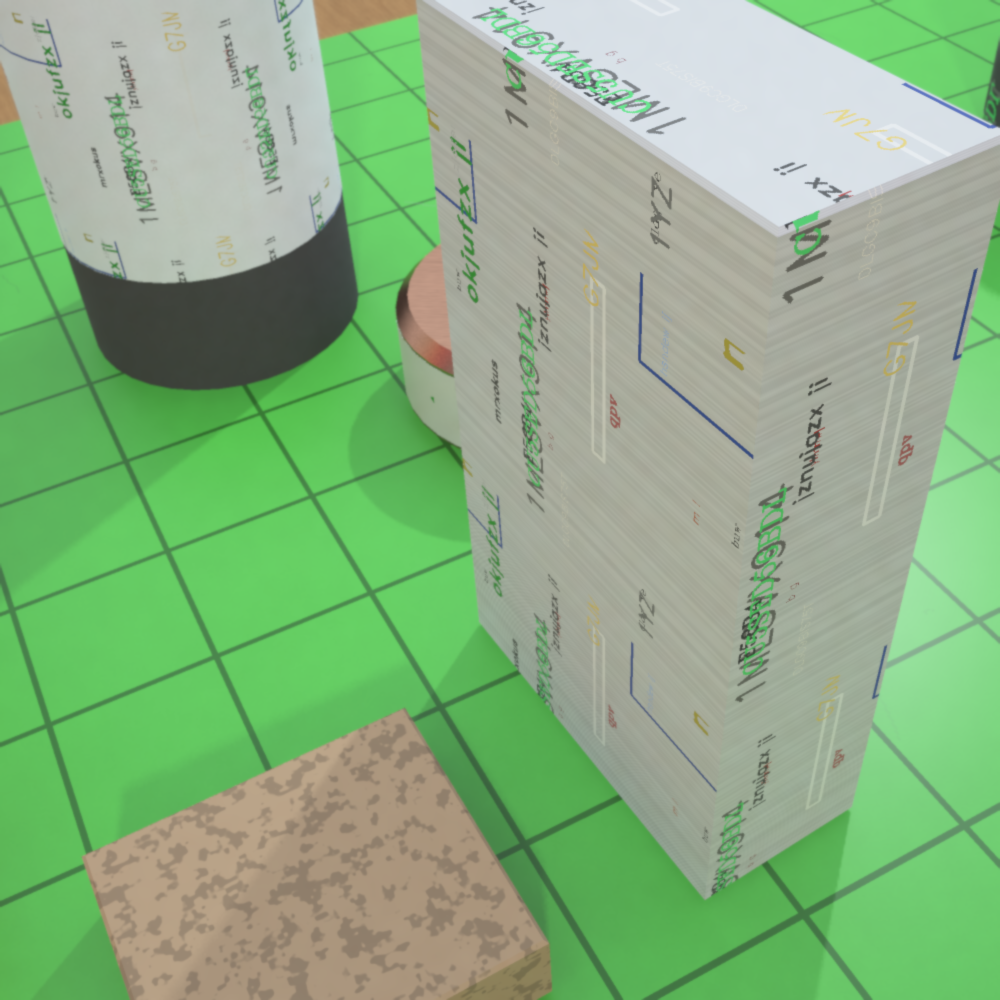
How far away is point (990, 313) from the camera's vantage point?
0.40 meters

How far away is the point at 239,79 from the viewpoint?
1.108 feet

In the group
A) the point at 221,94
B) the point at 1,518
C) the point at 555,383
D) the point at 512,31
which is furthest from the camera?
the point at 1,518

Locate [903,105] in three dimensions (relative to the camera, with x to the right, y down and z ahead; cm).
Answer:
(5.5, -5.4, 17.5)

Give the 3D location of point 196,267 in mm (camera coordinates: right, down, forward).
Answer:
(-87, -67, 367)

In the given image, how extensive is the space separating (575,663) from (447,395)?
0.11 m

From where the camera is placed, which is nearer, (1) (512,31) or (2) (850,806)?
(1) (512,31)

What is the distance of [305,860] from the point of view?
25.3 cm

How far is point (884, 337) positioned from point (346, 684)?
17.4cm

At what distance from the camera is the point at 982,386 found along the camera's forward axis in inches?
14.90

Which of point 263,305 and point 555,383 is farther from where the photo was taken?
point 263,305

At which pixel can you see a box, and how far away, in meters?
[322, 887], 0.249 meters

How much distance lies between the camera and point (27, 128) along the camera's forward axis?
35.6 cm

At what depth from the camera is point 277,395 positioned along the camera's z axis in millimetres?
394

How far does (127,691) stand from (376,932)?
4.13 inches

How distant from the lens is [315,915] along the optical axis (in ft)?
0.80

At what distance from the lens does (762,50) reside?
0.19 meters

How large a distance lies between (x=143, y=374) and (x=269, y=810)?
0.600 ft
